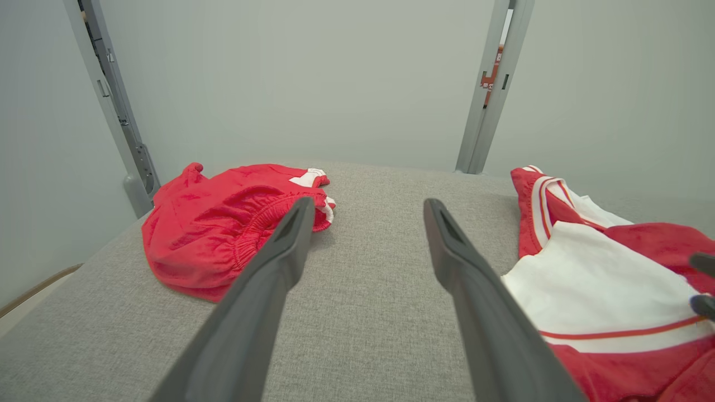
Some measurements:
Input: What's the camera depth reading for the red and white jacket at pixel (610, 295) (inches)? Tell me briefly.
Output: Approximately 7.9 inches.
